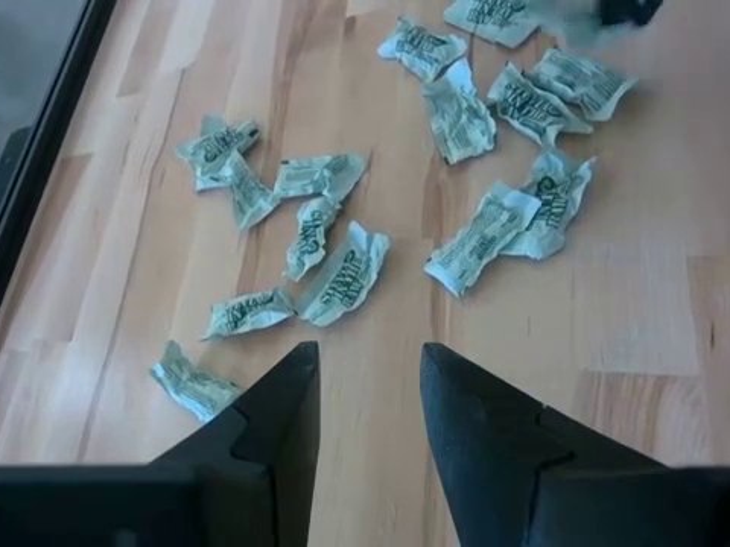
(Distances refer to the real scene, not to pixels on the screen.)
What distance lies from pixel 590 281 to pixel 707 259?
4.2cm

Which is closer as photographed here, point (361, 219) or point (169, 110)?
point (361, 219)

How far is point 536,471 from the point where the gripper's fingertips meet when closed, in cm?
5.3

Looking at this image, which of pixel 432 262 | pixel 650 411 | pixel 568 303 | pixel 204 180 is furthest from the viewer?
pixel 204 180

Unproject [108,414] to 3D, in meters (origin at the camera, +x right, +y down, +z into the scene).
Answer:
(-0.154, 0.085, 0.283)

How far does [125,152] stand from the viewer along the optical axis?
37.6cm

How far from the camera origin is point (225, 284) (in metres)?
0.288

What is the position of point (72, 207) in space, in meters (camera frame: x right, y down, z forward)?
(-0.235, -0.053, 0.376)

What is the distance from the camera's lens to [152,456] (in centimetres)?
26.0

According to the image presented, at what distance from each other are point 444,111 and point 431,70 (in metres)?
0.032

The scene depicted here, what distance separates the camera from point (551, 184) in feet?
0.759

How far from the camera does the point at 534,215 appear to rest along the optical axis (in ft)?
0.744

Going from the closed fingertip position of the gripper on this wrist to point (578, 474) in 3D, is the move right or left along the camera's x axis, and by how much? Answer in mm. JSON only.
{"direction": "right", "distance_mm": 22}

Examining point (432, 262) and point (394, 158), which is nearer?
point (432, 262)

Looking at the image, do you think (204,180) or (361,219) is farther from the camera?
(204,180)

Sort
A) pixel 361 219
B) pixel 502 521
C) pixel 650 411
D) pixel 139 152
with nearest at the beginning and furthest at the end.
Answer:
pixel 502 521
pixel 650 411
pixel 361 219
pixel 139 152

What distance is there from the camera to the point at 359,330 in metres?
0.245

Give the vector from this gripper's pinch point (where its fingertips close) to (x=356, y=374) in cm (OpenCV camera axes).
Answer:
(-0.6, 2.8, 12.7)

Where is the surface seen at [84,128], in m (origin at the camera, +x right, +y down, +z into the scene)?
(-0.247, -0.128, 0.414)

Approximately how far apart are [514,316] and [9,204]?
404mm

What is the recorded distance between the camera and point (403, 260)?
0.251m

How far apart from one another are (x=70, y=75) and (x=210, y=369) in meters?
0.346

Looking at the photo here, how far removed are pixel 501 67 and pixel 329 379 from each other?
19.1 centimetres

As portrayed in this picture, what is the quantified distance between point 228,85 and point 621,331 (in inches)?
11.90

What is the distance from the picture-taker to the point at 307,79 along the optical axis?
0.328 meters

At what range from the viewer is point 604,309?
0.688ft

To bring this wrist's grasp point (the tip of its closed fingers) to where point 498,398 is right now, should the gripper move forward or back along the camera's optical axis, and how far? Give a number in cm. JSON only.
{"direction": "back", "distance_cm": 3.1}
